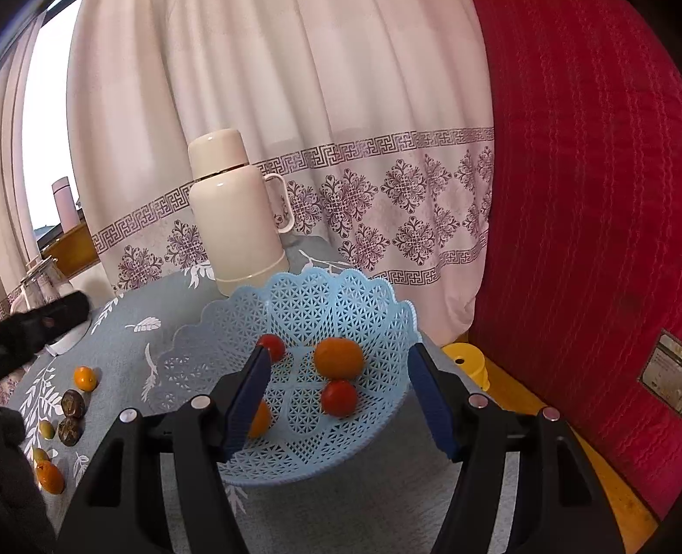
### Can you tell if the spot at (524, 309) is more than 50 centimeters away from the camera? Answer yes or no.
yes

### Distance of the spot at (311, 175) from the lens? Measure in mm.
roughly 603 millimeters

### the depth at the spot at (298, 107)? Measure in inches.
roughly 20.2 inches

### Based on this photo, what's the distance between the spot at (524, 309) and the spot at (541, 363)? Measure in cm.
roughly 21.5 centimeters

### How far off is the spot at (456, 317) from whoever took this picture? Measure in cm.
roughly 96.0 centimeters

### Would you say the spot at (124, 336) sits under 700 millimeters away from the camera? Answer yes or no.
yes

